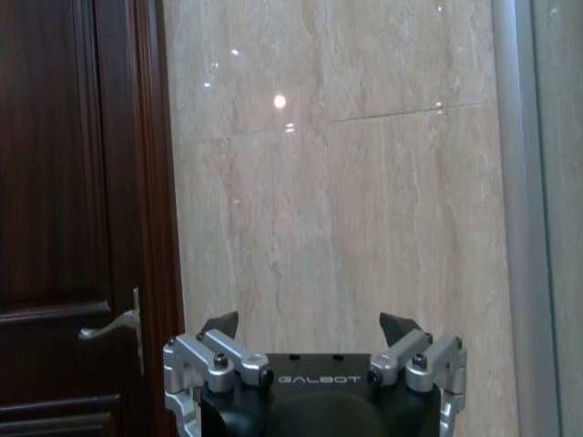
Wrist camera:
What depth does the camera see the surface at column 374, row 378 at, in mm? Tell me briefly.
The distance between the lens and the surface at column 374, row 378 is 122mm.
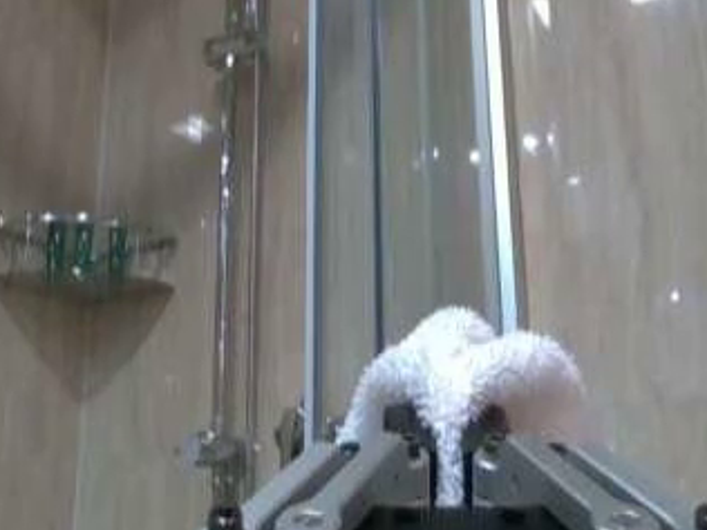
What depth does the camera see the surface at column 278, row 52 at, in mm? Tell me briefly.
The distance between the lens and the surface at column 278, row 52 is 1309mm.
